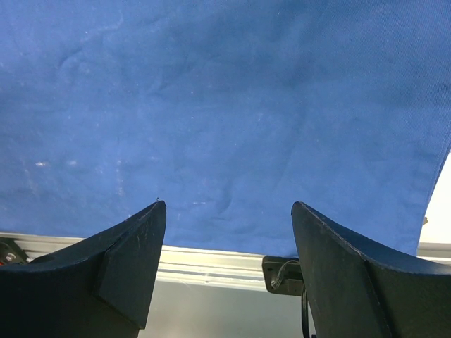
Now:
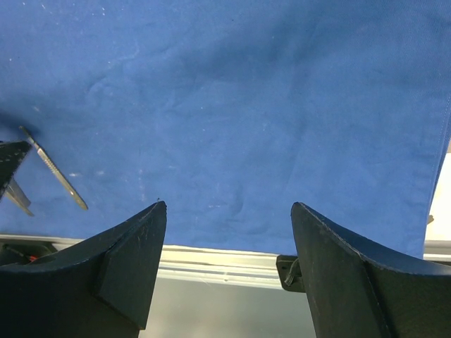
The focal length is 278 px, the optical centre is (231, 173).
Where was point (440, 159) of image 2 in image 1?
[443, 158]
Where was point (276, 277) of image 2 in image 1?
[261, 278]
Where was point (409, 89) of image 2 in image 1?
[419, 81]
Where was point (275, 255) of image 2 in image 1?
[260, 256]
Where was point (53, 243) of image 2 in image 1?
[15, 240]
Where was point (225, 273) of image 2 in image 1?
[207, 274]
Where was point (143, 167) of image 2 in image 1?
[121, 158]
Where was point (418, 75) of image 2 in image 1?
[431, 66]
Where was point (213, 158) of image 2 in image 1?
[201, 150]
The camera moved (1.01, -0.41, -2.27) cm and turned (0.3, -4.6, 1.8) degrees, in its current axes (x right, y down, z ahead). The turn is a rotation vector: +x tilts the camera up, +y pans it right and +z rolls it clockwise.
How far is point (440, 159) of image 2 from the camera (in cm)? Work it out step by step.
Match in image 1: (443, 158)
Lens distortion: small
Without the rotation = (443, 158) rotated by (-0.3, 4.6, -1.8) degrees = (480, 151)
Shift in x = 480 - 440 = 40 px
Pixels from centre = 480 - 231 = 249 px
Depth = (focal length * move right - pixels from centre * move ahead) / shift = (278 * 1.01 - 249 * (-2.27)) / 40 = (280.78 - (-565.23)) / 40 = 846.01 / 40 = 21.2 cm
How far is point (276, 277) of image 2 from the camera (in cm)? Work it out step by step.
Match in image 1: (261, 278)
Lens distortion: small
Without the rotation = (261, 278) rotated by (-0.3, 4.6, -1.8) degrees = (287, 280)
Shift in x = 287 - 276 = 11 px
Pixels from centre = 287 - 231 = 56 px
Depth = (focal length * move right - pixels from centre * move ahead) / shift = (278 * 1.01 - 56 * (-2.27)) / 11 = (280.78 - (-127.12)) / 11 = 407.9 / 11 = 37.1 cm
